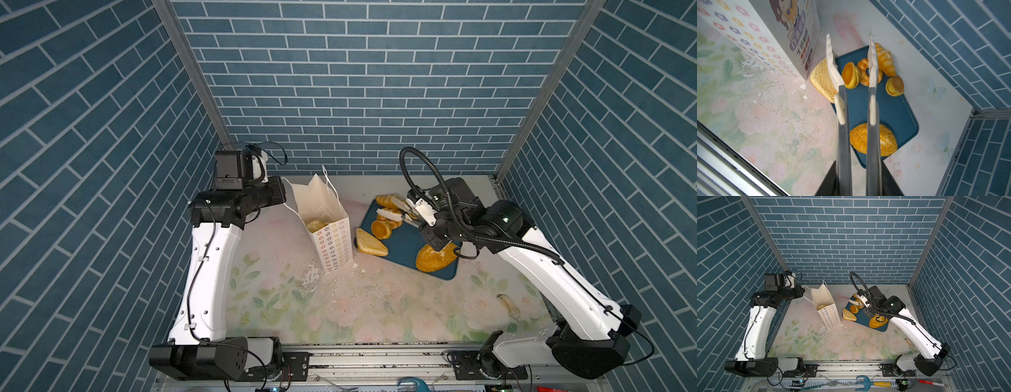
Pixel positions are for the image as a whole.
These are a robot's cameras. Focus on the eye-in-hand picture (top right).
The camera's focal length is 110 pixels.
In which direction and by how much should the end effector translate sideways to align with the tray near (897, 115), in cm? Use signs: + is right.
16.4
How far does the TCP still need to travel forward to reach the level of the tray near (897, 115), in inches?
12.0
